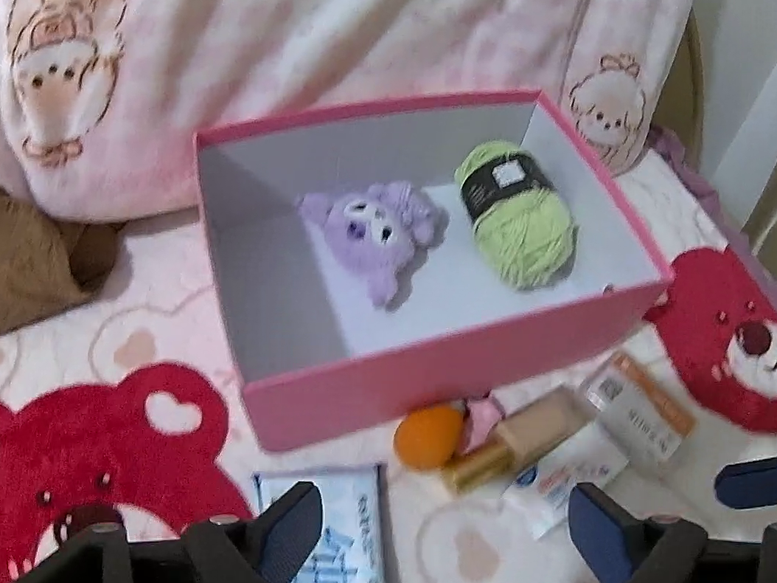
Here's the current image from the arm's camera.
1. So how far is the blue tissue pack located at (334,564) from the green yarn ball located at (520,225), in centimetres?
26.7 centimetres
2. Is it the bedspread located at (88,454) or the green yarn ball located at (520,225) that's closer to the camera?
The bedspread
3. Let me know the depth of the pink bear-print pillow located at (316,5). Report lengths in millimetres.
324 millimetres
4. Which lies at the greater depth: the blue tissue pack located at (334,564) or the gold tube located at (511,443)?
The gold tube
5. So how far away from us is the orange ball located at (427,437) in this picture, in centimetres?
34.8 centimetres
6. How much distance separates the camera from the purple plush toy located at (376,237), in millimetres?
397 millimetres
